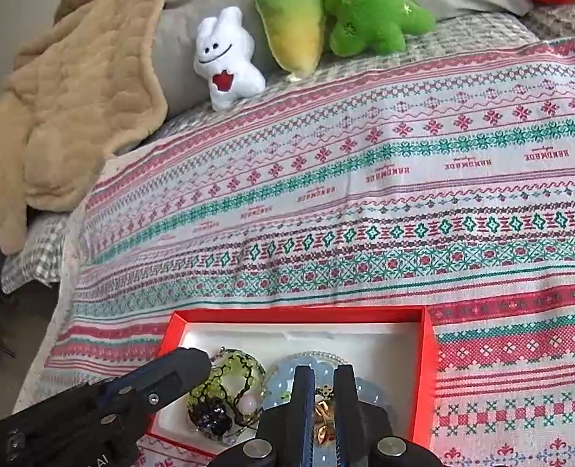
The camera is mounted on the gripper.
checking depth order, the beige blanket located at (x=65, y=111) or the point at (x=356, y=139) nearer the camera?
The point at (x=356, y=139).

In terms of distance from the camera, by what margin does the point at (x=436, y=146) exceed the point at (x=488, y=350)? Roughly is fine.
Roughly 120 millimeters.

Can you tell how far the point at (x=147, y=4) is from the camera? Roughly is fine.
Roughly 702 millimeters.

What's the range from the camera to the point at (x=515, y=70)? Roughly is fine.
Roughly 293 millimeters.

Distance of the point at (x=547, y=10) relative to the point at (x=488, y=350)? Roughly is fine.
Roughly 660 millimeters.

Estimate the distance between the camera and the point at (x=547, y=10). Roughly is fine.
Roughly 445 millimeters.

Can you tell how far the point at (x=563, y=374) is from the camera? Roughly is fine.
Roughly 151 millimeters.

